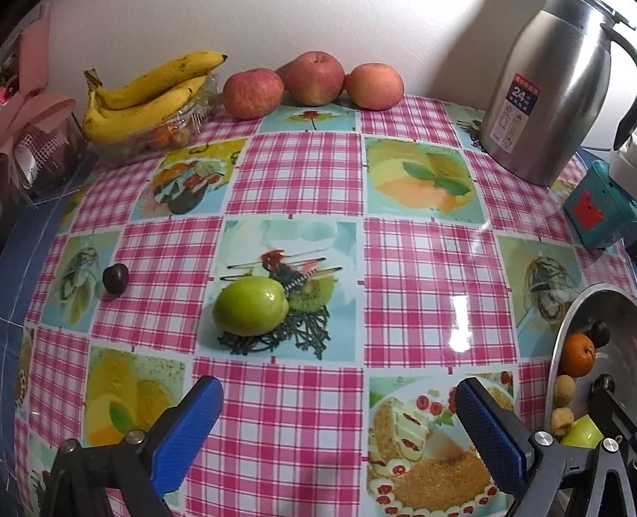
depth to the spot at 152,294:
20.8 cm.
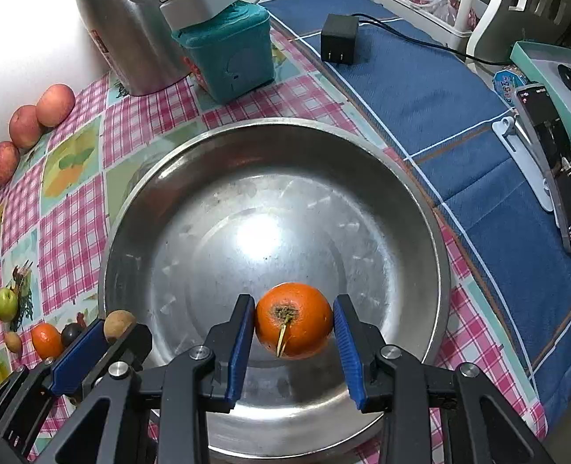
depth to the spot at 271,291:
12.1 cm.
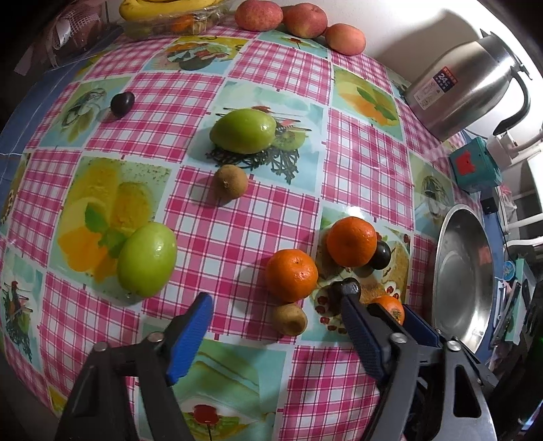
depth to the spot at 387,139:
21.5 cm.
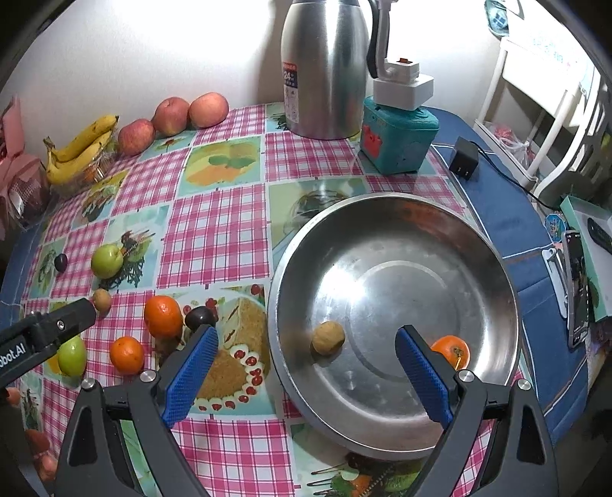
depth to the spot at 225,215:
24.5 cm.
